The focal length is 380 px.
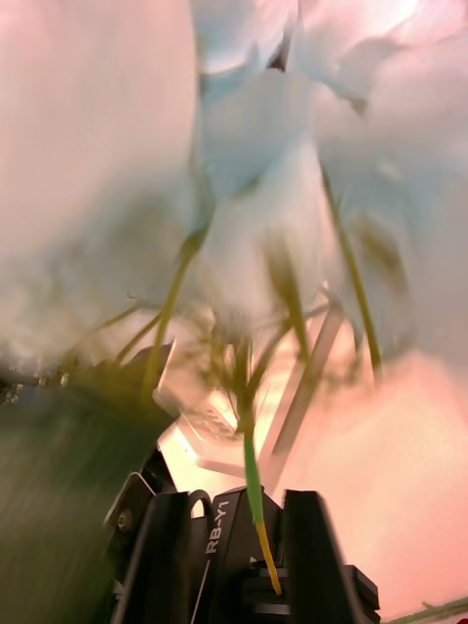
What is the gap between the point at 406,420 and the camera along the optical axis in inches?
16.73

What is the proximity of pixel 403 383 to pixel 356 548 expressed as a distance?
195 millimetres

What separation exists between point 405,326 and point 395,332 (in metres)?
0.01

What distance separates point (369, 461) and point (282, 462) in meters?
0.15

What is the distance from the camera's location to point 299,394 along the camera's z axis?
1.904 feet

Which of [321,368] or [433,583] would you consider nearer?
[433,583]

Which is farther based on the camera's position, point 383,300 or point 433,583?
point 383,300

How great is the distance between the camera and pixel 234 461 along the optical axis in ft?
1.81

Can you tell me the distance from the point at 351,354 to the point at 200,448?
0.842ft

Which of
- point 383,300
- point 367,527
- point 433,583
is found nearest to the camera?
point 433,583

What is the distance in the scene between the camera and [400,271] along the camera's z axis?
48.2 cm

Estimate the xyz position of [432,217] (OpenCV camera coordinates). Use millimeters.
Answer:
(249, -117, 465)

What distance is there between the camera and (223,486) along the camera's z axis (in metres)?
0.67

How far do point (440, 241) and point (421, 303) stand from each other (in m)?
0.08

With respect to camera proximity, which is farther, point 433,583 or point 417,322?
point 417,322

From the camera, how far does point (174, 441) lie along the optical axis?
34.95 inches

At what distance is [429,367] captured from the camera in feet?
1.38

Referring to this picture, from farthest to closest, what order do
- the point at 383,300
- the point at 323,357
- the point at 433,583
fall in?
the point at 323,357 > the point at 383,300 > the point at 433,583

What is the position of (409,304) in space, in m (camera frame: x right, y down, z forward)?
(0.219, -0.010, 0.464)

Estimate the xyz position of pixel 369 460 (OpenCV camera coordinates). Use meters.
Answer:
(0.165, 0.174, 0.450)

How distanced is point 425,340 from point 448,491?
157 mm

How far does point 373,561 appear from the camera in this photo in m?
0.41

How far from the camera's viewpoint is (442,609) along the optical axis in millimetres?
344
